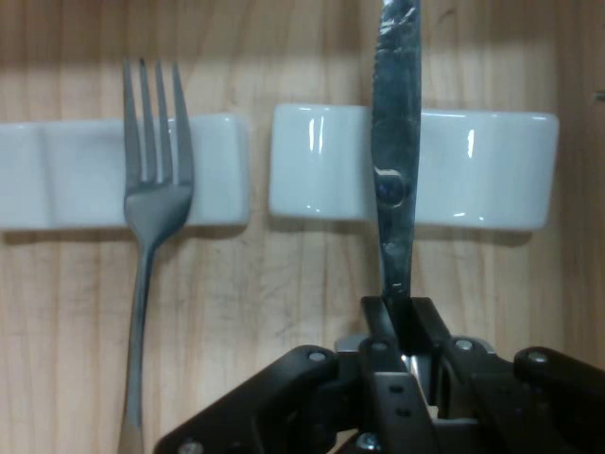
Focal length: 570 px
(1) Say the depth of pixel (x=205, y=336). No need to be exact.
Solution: around 25 cm
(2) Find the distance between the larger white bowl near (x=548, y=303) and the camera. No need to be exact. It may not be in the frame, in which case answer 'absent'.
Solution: absent
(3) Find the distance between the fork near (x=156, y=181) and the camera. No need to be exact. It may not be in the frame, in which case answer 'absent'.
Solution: around 23 cm
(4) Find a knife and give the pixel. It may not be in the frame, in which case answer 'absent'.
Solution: (x=396, y=142)
